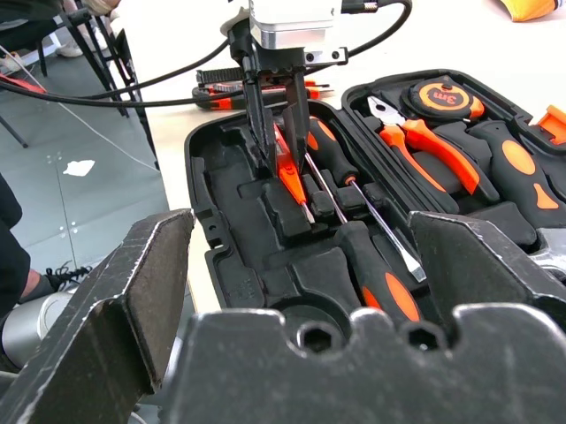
viewer distance to the point at 478,185: 0.254 m
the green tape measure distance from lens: Green tape measure not visible
camera range to the point at 341,238: 0.231 m
tape measure in view: Yes
